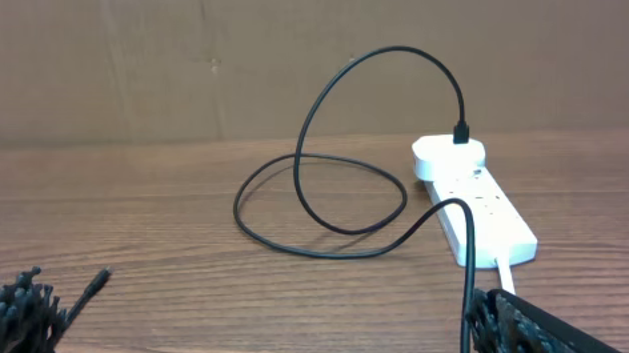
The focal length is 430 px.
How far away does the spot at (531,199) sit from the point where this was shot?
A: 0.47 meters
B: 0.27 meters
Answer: A
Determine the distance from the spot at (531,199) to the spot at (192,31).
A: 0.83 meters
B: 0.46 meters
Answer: B
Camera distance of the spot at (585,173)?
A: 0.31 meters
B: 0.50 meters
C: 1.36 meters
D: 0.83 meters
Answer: B
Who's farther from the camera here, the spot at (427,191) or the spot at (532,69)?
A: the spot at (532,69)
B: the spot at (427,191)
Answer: A
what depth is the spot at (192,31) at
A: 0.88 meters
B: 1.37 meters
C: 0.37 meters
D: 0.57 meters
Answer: D
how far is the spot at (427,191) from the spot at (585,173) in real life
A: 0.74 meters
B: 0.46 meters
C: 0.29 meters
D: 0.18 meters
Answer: D
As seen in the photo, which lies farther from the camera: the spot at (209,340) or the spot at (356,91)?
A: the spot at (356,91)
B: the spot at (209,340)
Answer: A
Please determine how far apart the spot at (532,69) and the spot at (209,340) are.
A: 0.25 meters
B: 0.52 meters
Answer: B
